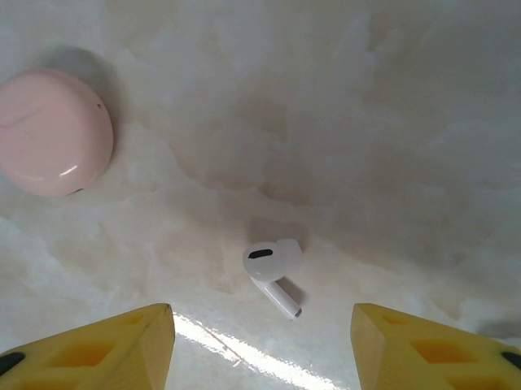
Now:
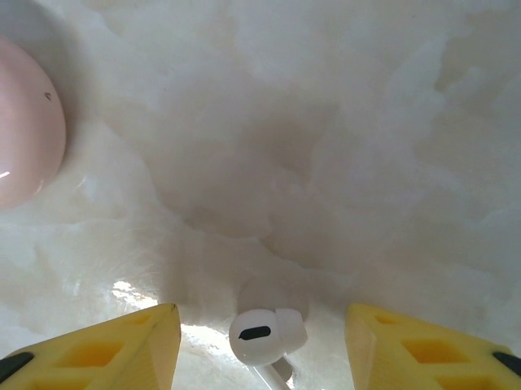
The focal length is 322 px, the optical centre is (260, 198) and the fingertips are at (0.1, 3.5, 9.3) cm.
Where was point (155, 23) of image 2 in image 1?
[165, 47]
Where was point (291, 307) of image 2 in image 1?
[289, 237]
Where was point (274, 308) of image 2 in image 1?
[276, 239]
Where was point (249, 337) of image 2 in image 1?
[256, 256]
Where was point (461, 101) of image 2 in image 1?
[389, 57]
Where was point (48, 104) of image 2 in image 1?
[99, 111]
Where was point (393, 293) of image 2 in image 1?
[368, 215]
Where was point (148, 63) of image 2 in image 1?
[163, 75]
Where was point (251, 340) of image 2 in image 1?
[257, 258]
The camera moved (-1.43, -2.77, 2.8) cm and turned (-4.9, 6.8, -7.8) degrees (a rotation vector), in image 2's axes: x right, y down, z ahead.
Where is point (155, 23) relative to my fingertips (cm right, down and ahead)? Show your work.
Same point in image 1: (165, 47)
Lens distortion: small
Corrected for the turn = (165, 47) rotated by (4.9, -6.8, 7.8) degrees = (142, -11)
Parallax in y = -11 - 23 = -34 px
Pixels from centre = -11 - 198 = -209 px
Depth = (focal length × move down - pixels from centre × move ahead) / parallax = (322 × (-2.77) - (-209) × 2.8) / (-34) = (-891.94 - (-585.2)) / (-34) = -306.74 / (-34) = 9.0 cm
Right of the camera = (x - centre x) × depth / focal length = (155 - 260) × 9.0 / 322 = -2.9 cm
Down from the camera = (y - centre y) × depth / focal length = (23 - 198) × 9.0 / 322 = -4.9 cm
From the fingertips = (right, down, depth) - fingertips = (-2.9, -4.9, 9.0) - (0.1, 3.5, 9.3) = (-3.0, -8.4, -0.3) cm
If I closed now, would that point be between the fingertips? no
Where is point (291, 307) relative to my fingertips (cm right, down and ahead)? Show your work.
Same point in image 1: (289, 237)
Lens distortion: small
Corrected for the turn = (289, 237) rotated by (4.9, -6.8, 7.8) degrees = (247, 210)
Parallax in y = 210 - 307 = -97 px
Pixels from centre = 210 - 198 = 12 px
Depth = (focal length × move down - pixels from centre × move ahead) / parallax = (322 × (-2.77) - 12 × 2.8) / (-97) = (-891.94 - 33.6) / (-97) = -925.54 / (-97) = 9.5 cm
Right of the camera = (x - centre x) × depth / focal length = (291 - 260) × 9.5 / 322 = 0.9 cm
Down from the camera = (y - centre y) × depth / focal length = (307 - 198) × 9.5 / 322 = 3.2 cm
From the fingertips = (right, down, depth) - fingertips = (0.9, 3.2, 9.5) - (0.1, 3.5, 9.3) = (0.8, -0.3, 0.2) cm
If I closed now, would that point be between the fingertips? yes
